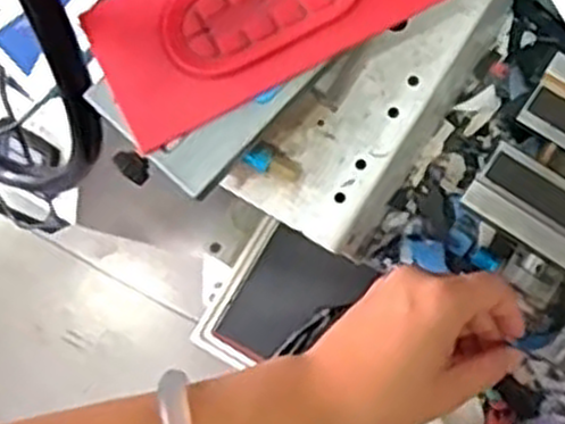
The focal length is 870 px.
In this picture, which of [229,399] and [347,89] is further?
[347,89]

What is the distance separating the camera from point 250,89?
0.408 meters

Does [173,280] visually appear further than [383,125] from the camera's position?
Yes

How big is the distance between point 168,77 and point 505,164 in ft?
0.589

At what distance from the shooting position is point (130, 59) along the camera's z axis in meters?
0.423

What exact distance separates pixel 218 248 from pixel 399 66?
0.448m

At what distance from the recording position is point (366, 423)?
0.397 meters

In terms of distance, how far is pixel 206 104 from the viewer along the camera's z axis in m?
0.410

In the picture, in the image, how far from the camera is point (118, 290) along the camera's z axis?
1382mm

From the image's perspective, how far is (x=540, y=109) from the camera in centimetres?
45.4

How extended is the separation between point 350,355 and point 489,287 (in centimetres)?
7.7

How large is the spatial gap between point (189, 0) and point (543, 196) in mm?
206

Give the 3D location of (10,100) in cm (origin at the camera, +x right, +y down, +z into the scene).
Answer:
(-18.0, -7.7, 63.1)

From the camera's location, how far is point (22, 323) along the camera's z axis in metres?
1.374

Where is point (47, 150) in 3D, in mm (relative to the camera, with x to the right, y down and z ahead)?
(-160, -44, 646)

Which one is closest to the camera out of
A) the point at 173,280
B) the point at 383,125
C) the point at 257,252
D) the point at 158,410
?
the point at 158,410

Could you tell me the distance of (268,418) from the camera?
38.5 cm

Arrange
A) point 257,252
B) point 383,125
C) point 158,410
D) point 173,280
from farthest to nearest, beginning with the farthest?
point 173,280, point 257,252, point 383,125, point 158,410

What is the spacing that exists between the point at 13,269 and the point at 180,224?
0.637 m

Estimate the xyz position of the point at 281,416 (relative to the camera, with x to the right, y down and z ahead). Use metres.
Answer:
(0.001, 0.088, 0.387)

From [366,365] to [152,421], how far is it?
0.093 m

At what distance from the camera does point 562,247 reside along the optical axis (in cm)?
43.2

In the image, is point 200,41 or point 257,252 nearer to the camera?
point 200,41
